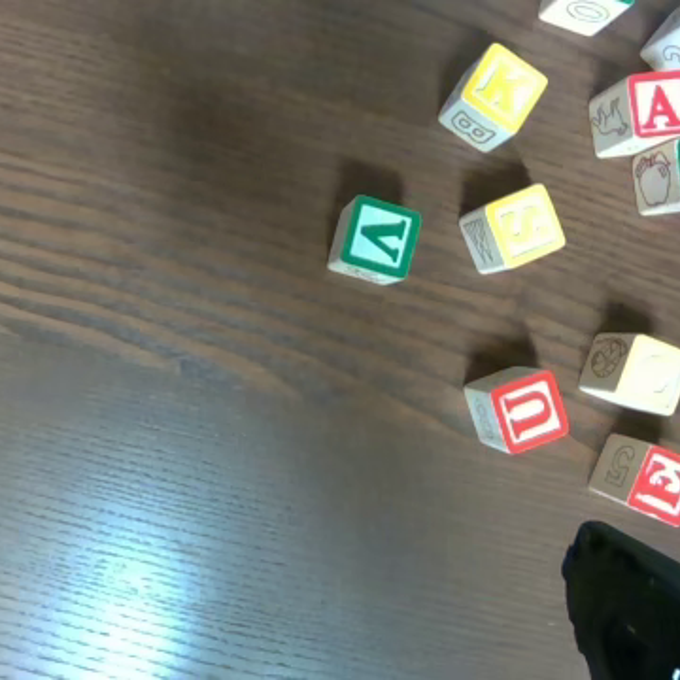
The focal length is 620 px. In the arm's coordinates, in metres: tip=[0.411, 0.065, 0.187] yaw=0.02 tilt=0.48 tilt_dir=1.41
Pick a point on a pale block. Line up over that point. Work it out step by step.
Pale block: pixel (635, 369)
Going straight down, the gripper lands at: (223, 420)
Offset right in the image ≈ 0.183 m
Offset up in the image ≈ 0.025 m
Image right, in the arm's axes = (cos(yaw), sin(yaw)) = (cos(0.02), sin(0.02)) = (1.000, 0.020)
Image up, in the arm's axes = (-sin(yaw), cos(yaw)) = (-0.020, 1.000)
Move = offset right × image right + offset up × image up = 0.183 × (1.000, 0.020) + 0.025 × (-0.020, 1.000) = (0.182, 0.029) m
New position = tip + move = (0.411, 0.065) + (0.182, 0.029) = (0.593, 0.094) m
Length of the move = √(0.182² + 0.029²) = 0.184 m
Lined up to begin with (within 0.02 m)? 0.184 ≥ 0.02, so no
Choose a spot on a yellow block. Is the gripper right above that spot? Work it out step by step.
Yellow block: pixel (507, 85)
Going straight down, the gripper lands at: (223, 420)
Offset right in the image ≈ 0.121 m
Offset up in the image ≈ 0.149 m
Image right, in the arm's axes = (cos(yaw), sin(yaw)) = (cos(0.02), sin(0.02)) = (1.000, 0.020)
Image up, in the arm's axes = (-sin(yaw), cos(yaw)) = (-0.020, 1.000)
Move = offset right × image right + offset up × image up = 0.121 × (1.000, 0.020) + 0.149 × (-0.020, 1.000) = (0.118, 0.151) m
New position = tip + move = (0.411, 0.065) + (0.118, 0.151) = (0.529, 0.216) m
Length of the move = √(0.118² + 0.151²) = 0.192 m
Lined up (within 0.02 m)? 0.192 ≥ 0.02, so no
